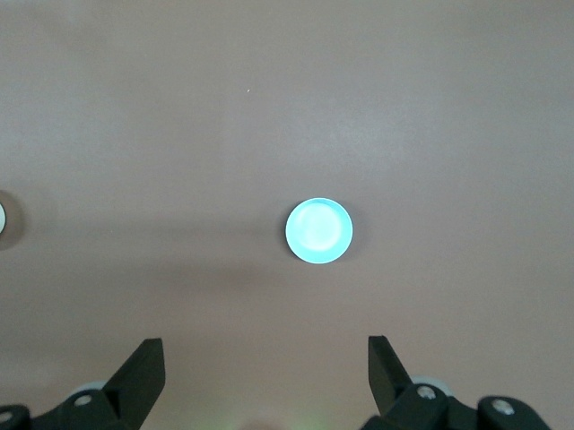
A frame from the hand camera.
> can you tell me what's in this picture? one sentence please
a black two-fingered gripper reaches in from the bottom over a plain greyish surface with a bright pale cyan item on it, and a bit of something whitish shows at the left edge.
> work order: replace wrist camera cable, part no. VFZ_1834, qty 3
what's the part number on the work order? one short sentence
the part number is VFZ_1834.
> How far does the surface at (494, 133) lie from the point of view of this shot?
Relative to the camera, the surface at (494, 133) sits at a depth of 636 mm.
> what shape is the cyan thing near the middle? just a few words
round, like a circle
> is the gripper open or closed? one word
open
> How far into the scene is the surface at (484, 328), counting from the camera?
Relative to the camera, the surface at (484, 328) sits at a depth of 689 mm.
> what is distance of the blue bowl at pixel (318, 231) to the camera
The blue bowl at pixel (318, 231) is at a depth of 652 mm.
